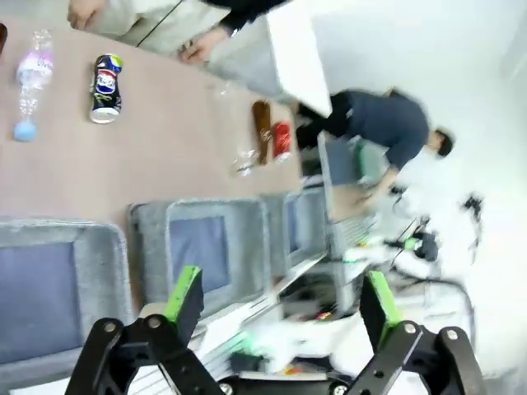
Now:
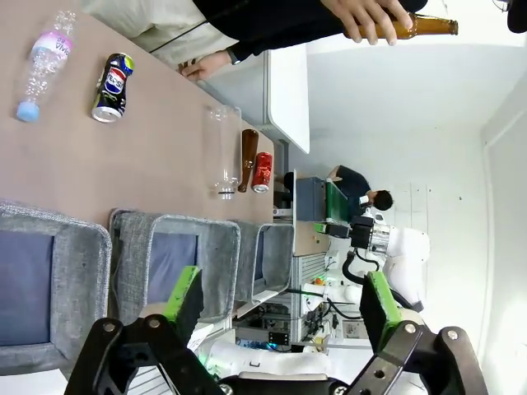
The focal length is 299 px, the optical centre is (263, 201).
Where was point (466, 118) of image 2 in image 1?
[483, 57]
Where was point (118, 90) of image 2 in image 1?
[111, 90]
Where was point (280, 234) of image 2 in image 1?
[311, 203]
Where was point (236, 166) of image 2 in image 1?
[252, 140]
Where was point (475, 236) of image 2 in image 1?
[512, 177]
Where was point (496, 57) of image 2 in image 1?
out of view
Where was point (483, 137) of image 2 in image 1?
[504, 73]
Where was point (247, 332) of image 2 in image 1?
[296, 305]
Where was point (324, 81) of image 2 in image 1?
[333, 41]
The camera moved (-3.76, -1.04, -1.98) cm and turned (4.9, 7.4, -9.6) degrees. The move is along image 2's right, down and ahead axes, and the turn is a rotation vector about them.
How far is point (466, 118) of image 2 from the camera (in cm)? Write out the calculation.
Same point in image 1: (483, 57)
Lens distortion: too large to triangulate
Estimated depth: about 245.8 cm
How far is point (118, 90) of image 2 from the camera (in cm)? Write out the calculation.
Same point in image 1: (111, 90)
Lens distortion: too large to triangulate
Estimated depth: about 42.4 cm
